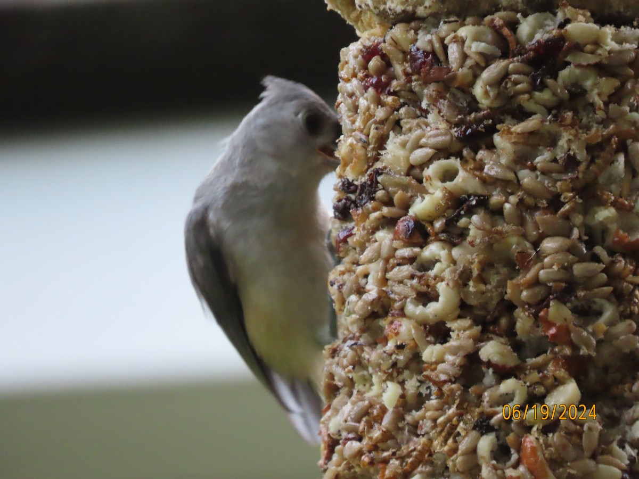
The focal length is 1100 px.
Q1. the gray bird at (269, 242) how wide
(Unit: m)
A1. 0.048 metres.

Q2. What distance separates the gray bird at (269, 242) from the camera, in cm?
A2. 37.4 centimetres.

